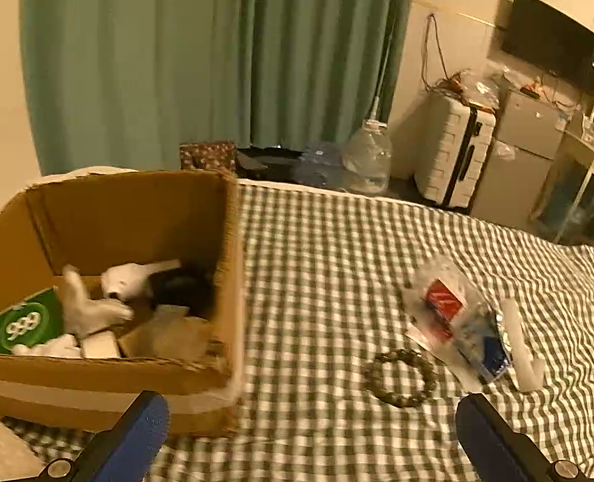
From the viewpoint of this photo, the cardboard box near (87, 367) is eighteen centimetres away.
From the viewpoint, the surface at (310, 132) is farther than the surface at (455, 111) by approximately sixty-six centimetres.
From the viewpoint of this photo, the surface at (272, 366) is thirty-four centimetres away.
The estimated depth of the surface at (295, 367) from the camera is thirty-four centimetres.
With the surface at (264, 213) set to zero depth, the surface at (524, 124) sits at eighty-nine centimetres.
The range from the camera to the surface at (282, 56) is one hundred eighty-seven centimetres.
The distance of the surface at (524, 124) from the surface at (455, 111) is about thirty-nine centimetres.
